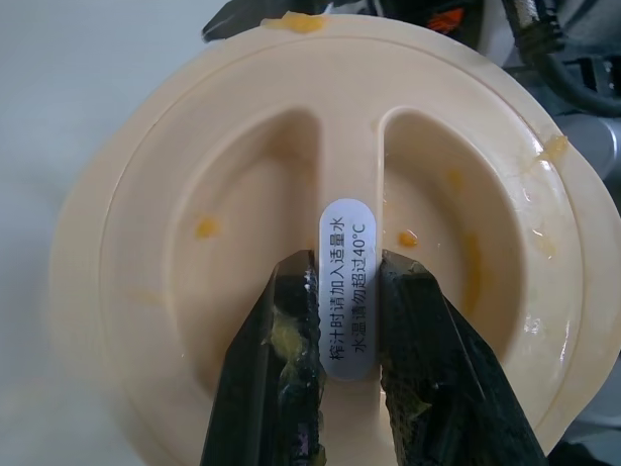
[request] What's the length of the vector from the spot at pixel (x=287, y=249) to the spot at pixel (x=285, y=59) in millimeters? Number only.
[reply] 51
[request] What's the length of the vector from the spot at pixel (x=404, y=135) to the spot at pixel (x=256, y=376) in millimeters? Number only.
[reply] 75
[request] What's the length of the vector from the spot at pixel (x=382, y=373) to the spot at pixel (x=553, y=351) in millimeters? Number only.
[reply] 47
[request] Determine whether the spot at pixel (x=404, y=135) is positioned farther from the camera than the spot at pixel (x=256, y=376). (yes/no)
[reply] yes
